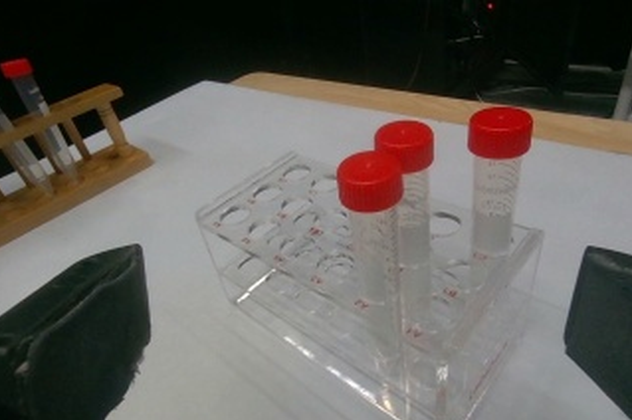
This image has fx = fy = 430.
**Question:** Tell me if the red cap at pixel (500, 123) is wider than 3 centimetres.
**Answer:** no

